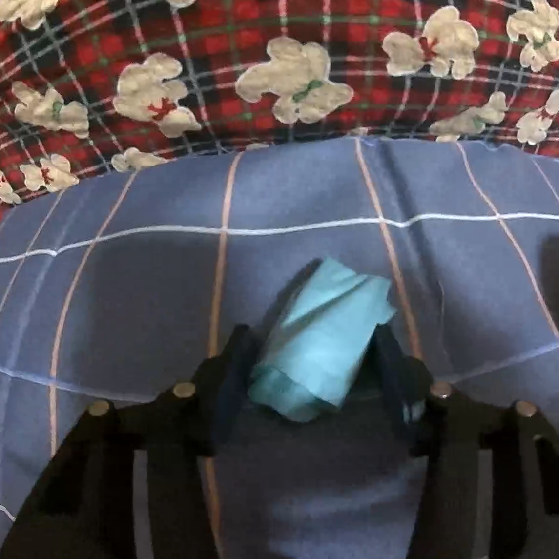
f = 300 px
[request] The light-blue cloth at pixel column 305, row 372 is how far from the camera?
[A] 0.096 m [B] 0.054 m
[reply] A
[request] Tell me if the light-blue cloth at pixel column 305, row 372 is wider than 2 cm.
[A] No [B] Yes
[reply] B
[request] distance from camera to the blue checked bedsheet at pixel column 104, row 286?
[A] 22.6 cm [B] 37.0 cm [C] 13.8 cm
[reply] C
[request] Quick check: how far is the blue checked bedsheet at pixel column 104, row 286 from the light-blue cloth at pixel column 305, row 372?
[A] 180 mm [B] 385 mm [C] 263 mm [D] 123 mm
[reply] D
